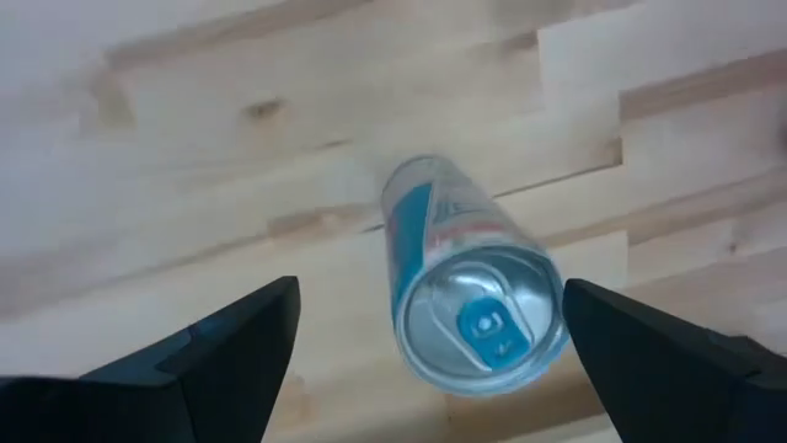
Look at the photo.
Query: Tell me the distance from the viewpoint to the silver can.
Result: approximately 4.3 inches
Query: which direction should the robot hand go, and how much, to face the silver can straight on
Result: right: 0.5 inches, then up: 0.1 inches
